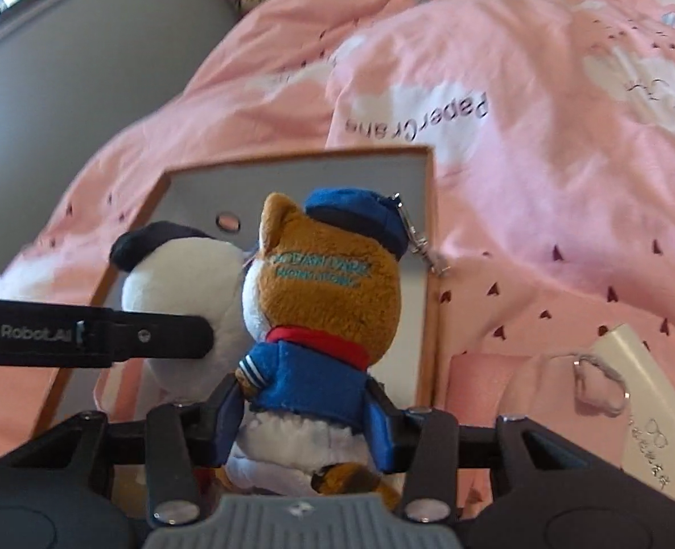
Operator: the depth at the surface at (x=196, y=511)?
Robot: around 5.4 centimetres
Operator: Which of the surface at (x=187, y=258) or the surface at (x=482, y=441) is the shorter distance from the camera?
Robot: the surface at (x=482, y=441)
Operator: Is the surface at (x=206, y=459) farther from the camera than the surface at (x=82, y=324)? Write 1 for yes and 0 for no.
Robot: 0
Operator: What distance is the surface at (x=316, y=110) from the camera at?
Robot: around 51.7 centimetres
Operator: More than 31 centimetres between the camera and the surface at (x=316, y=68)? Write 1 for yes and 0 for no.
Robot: 1
